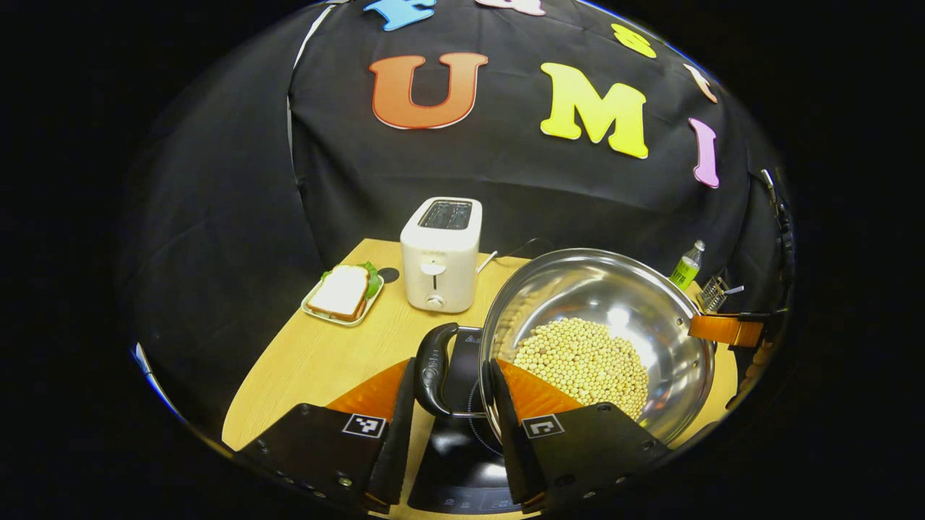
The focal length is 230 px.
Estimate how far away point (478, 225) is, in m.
0.341
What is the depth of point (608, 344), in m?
0.192
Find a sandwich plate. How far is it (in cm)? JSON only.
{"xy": [348, 323], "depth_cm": 31.6}
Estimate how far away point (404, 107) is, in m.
0.413
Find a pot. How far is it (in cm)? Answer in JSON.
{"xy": [589, 284], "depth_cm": 22.5}
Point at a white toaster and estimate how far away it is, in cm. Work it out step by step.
Pixel: (441, 232)
Edge pixels: (402, 250), (476, 257)
Apparent size = √((476 - 402)² + (257 - 250)²) = 74 px
True size ≈ 10.4 cm
Depth = focal length · true size / apparent size = 230 · 10.4 / 74 = 32.3 cm
